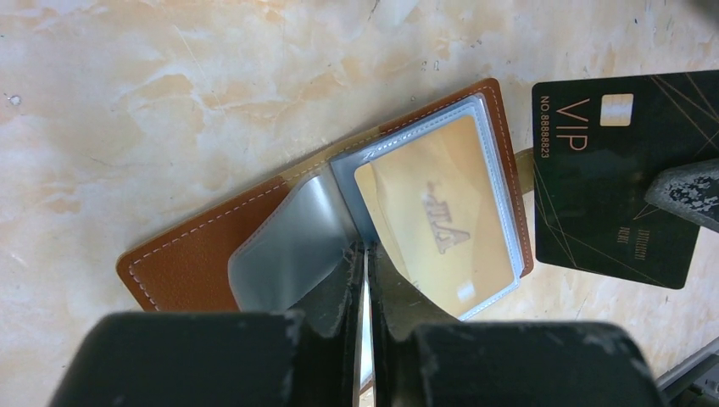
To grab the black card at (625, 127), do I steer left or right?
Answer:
Relative to my fingers, the black card at (625, 127) is on my right.
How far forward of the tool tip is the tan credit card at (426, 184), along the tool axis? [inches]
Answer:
Along the tool axis, the tan credit card at (426, 184) sits beyond the tool tip by 0.7in.
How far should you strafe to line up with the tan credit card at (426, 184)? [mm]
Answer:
With respect to the gripper tips, the lateral displacement of the tan credit card at (426, 184) is 24mm right.
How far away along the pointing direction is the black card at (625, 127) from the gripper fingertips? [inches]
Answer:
For the fingertips to be even with the black card at (625, 127), the arm must advance 0.6in.
